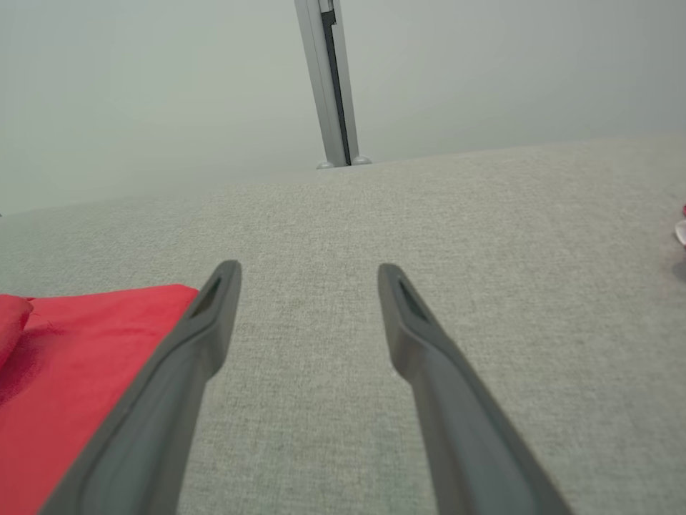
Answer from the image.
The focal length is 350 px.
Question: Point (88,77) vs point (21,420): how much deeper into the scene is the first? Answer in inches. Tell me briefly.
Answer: Taking point (21,420) as the reference, point (88,77) is farther away by 18.5 in.

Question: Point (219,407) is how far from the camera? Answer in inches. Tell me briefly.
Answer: Point (219,407) lies at roughly 6.7 in from the camera.

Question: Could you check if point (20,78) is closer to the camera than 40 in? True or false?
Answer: true

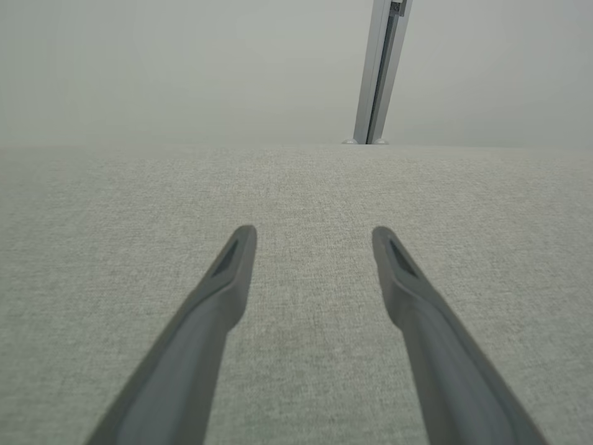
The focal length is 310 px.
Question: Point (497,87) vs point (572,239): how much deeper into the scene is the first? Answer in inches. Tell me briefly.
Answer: Taking point (572,239) as the reference, point (497,87) is farther away by 14.6 in.

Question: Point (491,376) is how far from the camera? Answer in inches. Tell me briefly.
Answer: Point (491,376) lies at roughly 2.1 in from the camera.

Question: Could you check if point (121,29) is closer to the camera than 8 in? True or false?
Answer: false

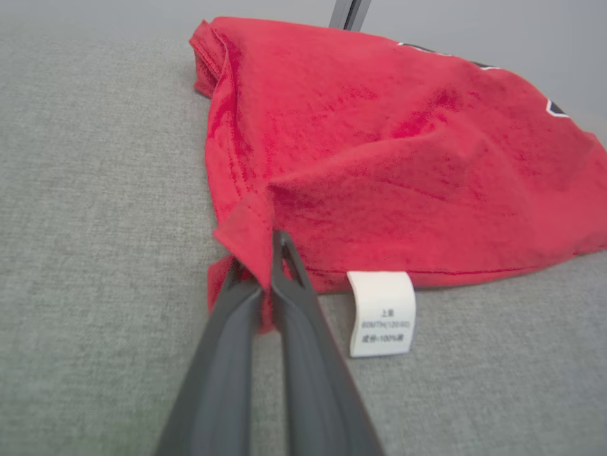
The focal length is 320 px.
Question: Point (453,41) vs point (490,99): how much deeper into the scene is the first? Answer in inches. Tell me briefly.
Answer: Taking point (490,99) as the reference, point (453,41) is farther away by 17.8 in.

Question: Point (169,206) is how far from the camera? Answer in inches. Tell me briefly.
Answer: Point (169,206) lies at roughly 5.4 in from the camera.

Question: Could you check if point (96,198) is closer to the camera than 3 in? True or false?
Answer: false

